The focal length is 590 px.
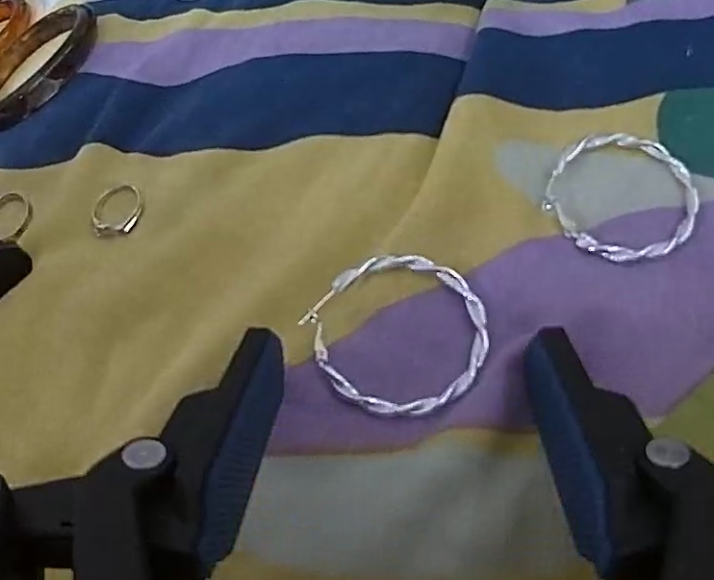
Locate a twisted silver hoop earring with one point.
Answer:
[403,349]

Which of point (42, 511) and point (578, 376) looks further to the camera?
point (578, 376)

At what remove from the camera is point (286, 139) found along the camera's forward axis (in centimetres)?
17.6

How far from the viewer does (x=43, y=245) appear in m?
0.176

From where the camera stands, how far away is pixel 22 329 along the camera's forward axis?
0.157 metres

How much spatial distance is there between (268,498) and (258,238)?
2.80 inches

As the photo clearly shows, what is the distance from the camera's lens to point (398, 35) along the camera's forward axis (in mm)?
189

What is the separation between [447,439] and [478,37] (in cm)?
12.8

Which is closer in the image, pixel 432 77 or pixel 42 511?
pixel 42 511

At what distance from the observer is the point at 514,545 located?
100 mm

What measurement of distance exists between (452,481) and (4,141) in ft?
0.696

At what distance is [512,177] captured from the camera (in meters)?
0.145

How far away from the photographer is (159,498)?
7.7 cm

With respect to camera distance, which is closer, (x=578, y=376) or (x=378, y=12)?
(x=578, y=376)

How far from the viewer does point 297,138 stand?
6.88 inches

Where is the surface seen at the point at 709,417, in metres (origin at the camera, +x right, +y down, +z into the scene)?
(0.069, 0.028, 0.101)

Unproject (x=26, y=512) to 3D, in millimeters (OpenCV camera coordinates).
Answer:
(-49, 35, 74)
